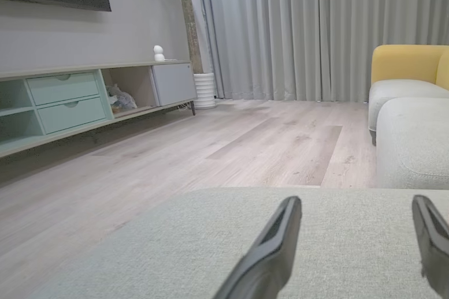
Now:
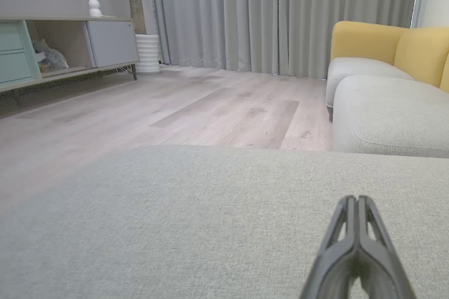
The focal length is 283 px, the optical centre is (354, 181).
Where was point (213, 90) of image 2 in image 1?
[262, 120]
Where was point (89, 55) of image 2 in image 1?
[154, 96]
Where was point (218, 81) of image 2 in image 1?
[266, 111]
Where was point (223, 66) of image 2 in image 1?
[271, 96]
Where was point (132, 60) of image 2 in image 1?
[191, 98]
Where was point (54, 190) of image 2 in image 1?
[110, 244]
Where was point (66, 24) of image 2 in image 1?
[135, 69]
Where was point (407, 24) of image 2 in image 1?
[447, 41]
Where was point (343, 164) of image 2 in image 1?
[395, 206]
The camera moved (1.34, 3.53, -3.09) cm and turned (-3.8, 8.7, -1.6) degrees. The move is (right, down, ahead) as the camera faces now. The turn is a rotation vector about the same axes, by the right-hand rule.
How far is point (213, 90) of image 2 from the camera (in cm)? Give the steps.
Same point in image 1: (262, 120)
Lens distortion: small
Corrected for the turn = (262, 120) rotated by (3.8, -8.7, 1.6) degrees = (212, 92)
Shift in y = 92 − 90 = 2 px, too small to triangulate
Depth by eye ≈ 234.0 cm
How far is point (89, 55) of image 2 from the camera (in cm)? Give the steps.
Same point in image 1: (154, 96)
Lens distortion: too large to triangulate
Depth by eye ≈ 187.7 cm
